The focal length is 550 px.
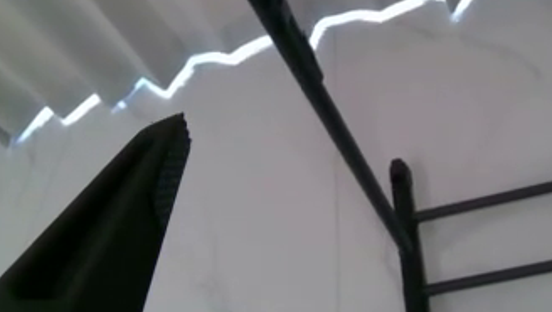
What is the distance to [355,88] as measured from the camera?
1.257 m

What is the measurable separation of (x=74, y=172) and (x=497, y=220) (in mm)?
1099

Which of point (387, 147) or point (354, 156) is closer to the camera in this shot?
point (354, 156)

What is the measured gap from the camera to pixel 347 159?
0.718 meters

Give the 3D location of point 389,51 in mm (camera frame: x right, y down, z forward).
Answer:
(274, -250, 1277)

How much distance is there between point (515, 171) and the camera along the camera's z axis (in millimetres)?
962

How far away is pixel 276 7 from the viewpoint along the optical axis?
551 millimetres

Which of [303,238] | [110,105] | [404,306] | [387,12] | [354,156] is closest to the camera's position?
[354,156]

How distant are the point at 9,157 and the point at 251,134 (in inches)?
31.81

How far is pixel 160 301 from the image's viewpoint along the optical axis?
3.766 feet

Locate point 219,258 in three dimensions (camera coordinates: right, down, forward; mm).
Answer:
(-109, 209, 1147)

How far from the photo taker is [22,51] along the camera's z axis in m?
1.504

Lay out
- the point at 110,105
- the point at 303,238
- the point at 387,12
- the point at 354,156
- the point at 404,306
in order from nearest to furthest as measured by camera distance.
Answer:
the point at 354,156 < the point at 404,306 < the point at 303,238 < the point at 387,12 < the point at 110,105

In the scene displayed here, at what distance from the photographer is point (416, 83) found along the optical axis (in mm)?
1187

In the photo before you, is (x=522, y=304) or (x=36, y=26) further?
(x=36, y=26)

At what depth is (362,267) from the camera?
38.89 inches

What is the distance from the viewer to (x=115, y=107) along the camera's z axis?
159.6cm

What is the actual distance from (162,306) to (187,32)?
0.715 m

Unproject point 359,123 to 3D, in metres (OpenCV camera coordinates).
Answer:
(0.187, -0.071, 1.193)

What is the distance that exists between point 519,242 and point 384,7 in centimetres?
70.1

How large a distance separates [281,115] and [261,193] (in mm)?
212

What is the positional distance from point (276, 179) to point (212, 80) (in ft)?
1.368

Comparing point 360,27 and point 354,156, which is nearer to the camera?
point 354,156
